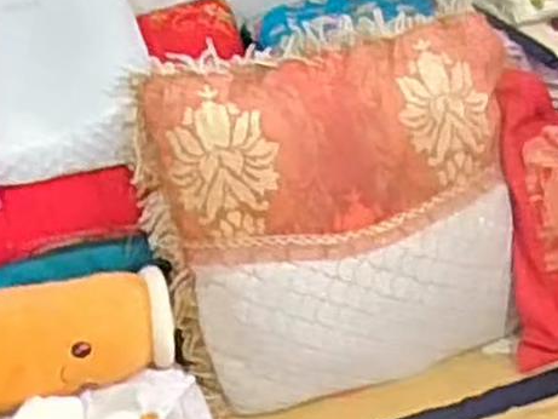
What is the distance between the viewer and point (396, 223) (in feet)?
5.052

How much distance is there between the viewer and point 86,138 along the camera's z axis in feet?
5.073

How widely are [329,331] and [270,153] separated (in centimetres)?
30.6

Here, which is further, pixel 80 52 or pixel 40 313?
pixel 80 52

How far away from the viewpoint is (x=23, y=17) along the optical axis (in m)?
1.982

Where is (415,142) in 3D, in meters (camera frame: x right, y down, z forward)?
(0.220, -0.108, 1.540)

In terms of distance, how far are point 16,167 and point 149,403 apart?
16.98 inches

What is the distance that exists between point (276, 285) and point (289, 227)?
0.097 m

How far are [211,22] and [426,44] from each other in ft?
1.679

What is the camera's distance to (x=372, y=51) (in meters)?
1.572

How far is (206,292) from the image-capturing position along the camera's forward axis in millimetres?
1563

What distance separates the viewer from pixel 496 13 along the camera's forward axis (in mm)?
1744

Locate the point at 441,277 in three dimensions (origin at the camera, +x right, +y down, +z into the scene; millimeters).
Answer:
(270, 114, 1592)

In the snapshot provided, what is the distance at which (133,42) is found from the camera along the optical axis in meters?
1.990

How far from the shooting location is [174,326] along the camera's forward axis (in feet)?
5.261

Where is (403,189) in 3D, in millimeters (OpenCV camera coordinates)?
(200, -32, 1538)

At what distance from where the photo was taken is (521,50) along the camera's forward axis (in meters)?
1.746

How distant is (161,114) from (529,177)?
620mm

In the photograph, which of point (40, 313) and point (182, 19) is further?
point (182, 19)

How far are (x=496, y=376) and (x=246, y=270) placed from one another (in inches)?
18.32

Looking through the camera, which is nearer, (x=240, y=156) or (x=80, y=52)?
(x=240, y=156)
